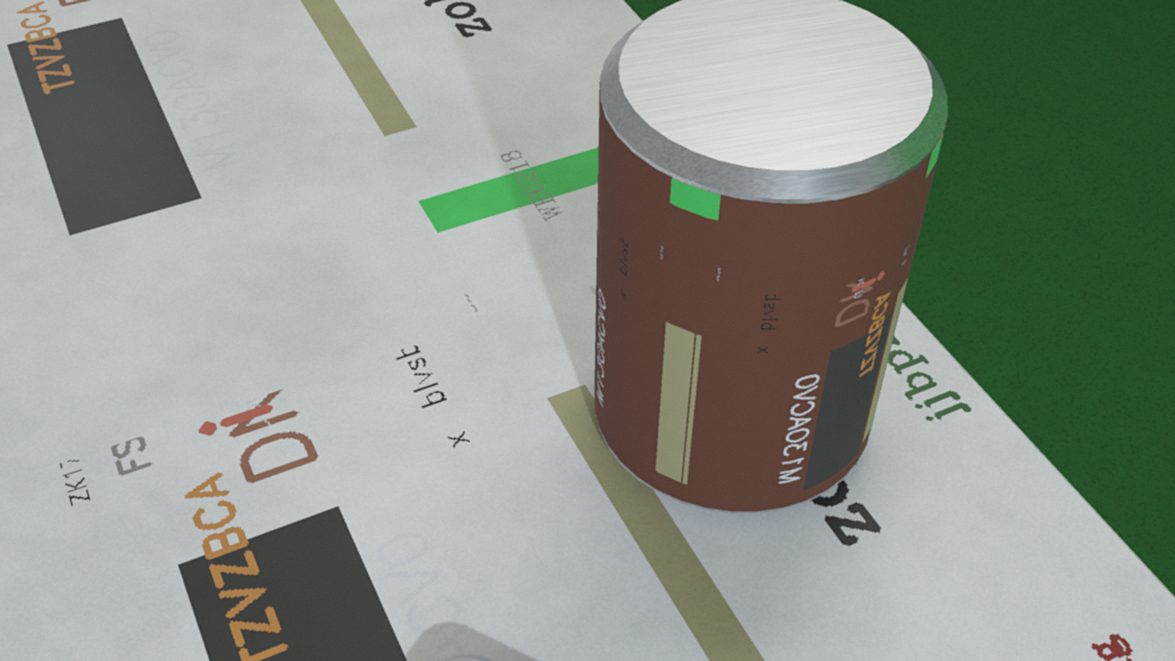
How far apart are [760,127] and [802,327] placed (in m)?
0.045

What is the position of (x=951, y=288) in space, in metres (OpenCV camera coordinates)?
(0.460, -0.053, 1.698)

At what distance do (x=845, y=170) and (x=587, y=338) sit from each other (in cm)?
13.4

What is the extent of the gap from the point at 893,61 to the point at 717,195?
5.5 centimetres

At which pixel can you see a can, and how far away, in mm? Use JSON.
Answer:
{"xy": [755, 241], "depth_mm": 270}

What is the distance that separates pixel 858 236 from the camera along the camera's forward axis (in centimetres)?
27.3

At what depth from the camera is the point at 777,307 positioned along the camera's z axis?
0.928ft

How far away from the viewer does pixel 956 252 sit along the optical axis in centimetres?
174.5

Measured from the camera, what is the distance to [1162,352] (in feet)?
5.324

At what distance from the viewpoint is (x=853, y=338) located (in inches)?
11.72

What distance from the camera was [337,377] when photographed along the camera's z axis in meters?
0.371

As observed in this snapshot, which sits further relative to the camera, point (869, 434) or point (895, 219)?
point (869, 434)

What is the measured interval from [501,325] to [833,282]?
0.427 feet

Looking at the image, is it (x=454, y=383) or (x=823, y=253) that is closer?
(x=823, y=253)

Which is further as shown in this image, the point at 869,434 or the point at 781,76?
the point at 869,434

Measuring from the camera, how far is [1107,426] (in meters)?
1.541

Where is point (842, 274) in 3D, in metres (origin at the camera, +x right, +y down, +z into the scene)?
(0.053, -0.012, 0.280)

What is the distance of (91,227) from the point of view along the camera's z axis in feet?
1.358
